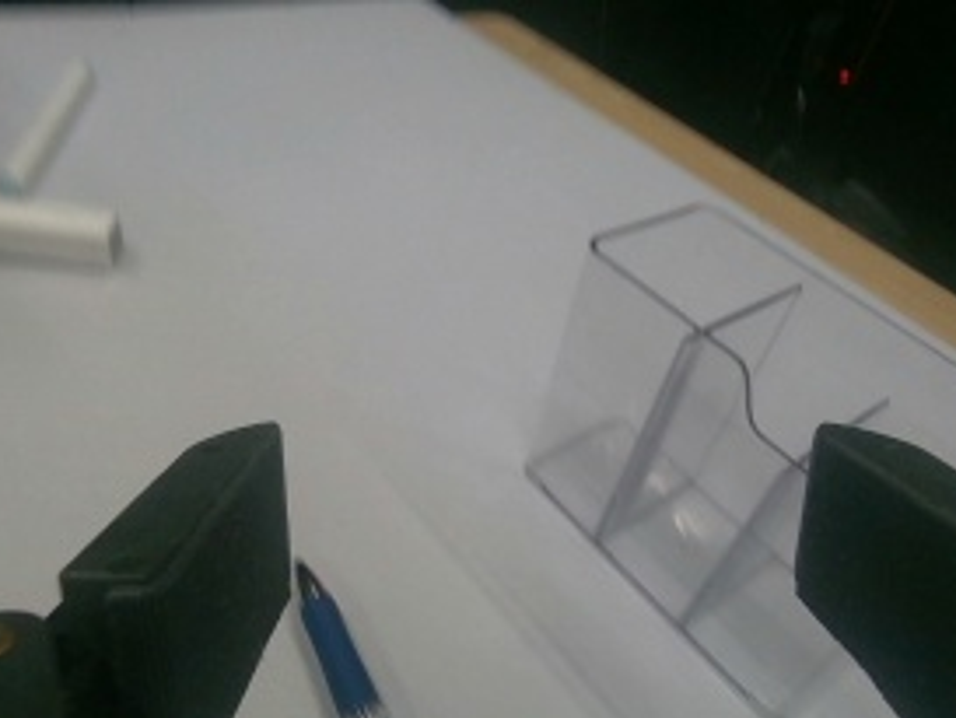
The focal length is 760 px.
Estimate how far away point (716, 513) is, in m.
0.223
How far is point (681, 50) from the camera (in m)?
1.634
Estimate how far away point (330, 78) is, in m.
0.524
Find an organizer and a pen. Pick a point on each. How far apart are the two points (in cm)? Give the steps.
Organizer: pixel (754, 474), depth ≈ 20.5 cm
Pen: pixel (355, 702), depth ≈ 20.9 cm
Offset across the image ≈ 12.5 cm
Depth offset = 20.9 - 20.5 = 0.4 cm
Straight-line distance = sqrt(offset across the image^2 + depth offset^2) = sqrt(12.5^2 + 0.4^2) = 12.5 cm
